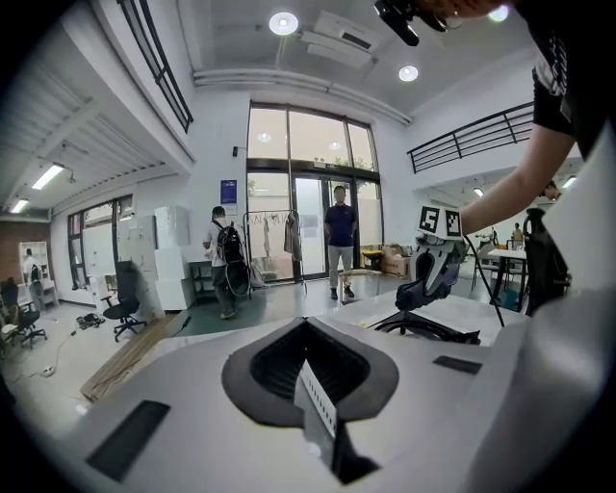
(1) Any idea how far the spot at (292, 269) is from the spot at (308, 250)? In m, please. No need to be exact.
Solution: 0.5
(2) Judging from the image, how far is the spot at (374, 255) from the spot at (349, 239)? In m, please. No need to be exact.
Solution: 1.5
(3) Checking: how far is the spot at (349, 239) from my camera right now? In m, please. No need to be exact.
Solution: 2.2
